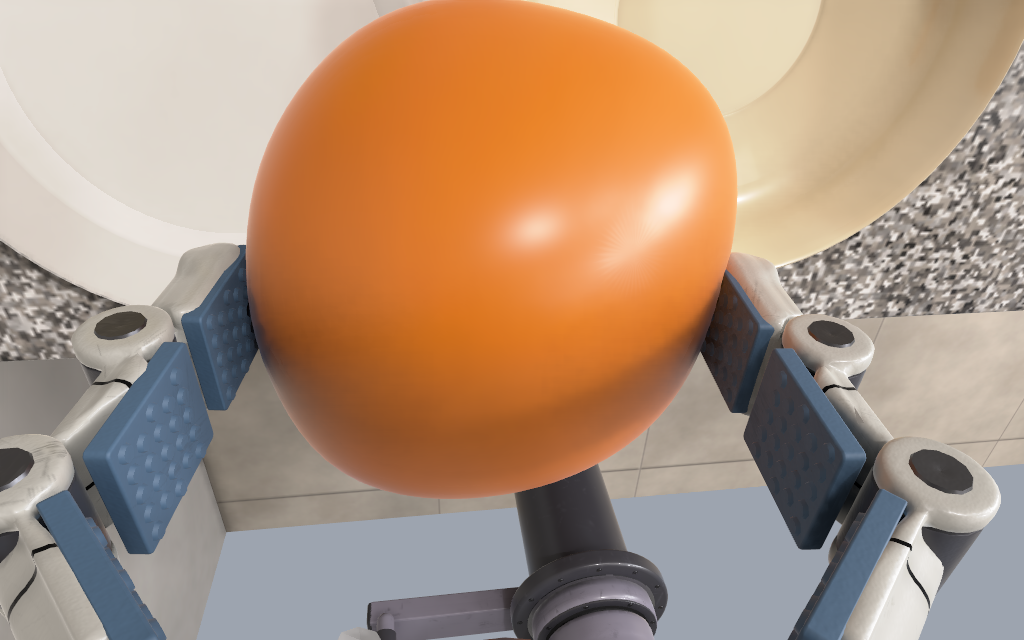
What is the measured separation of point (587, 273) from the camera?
0.333 feet

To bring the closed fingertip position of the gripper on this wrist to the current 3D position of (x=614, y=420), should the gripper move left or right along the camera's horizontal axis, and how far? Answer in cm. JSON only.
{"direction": "right", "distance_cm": 2.7}

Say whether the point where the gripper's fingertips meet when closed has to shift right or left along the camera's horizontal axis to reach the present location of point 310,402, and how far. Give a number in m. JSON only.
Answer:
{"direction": "left", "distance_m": 0.031}

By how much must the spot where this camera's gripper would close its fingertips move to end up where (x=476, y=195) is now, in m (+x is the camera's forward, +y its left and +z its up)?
(-0.042, 0.000, 0.015)

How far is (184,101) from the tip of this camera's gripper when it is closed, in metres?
0.27

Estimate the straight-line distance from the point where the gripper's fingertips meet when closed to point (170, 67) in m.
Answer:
0.27

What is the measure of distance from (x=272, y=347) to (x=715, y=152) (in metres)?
0.09

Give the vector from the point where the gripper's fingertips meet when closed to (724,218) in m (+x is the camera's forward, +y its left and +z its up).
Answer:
(-0.016, -0.047, 0.016)

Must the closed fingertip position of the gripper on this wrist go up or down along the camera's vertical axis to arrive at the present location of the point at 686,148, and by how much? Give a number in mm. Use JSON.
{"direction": "up", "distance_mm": 27}

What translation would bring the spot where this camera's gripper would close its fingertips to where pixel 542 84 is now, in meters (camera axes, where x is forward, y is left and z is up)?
(-0.032, -0.011, 0.036)

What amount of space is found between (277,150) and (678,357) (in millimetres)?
87

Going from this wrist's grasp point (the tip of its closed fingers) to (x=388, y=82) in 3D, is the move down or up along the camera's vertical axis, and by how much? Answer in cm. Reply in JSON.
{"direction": "up", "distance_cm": 3.8}

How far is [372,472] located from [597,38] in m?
0.10

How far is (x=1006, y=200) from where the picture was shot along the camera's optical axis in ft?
1.44

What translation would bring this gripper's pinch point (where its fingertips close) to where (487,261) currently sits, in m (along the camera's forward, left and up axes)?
(-0.043, -0.002, 0.005)

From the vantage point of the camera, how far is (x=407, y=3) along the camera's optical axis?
1.023ft

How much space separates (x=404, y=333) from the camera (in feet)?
0.33

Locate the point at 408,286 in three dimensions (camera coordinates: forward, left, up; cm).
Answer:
(9.8, 1.6, 0.5)

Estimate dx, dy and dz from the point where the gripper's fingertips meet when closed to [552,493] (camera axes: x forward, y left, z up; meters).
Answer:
(0.611, -0.053, -0.207)

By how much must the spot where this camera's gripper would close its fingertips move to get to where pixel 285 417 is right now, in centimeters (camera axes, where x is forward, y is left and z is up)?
(148.3, 56.7, -25.0)
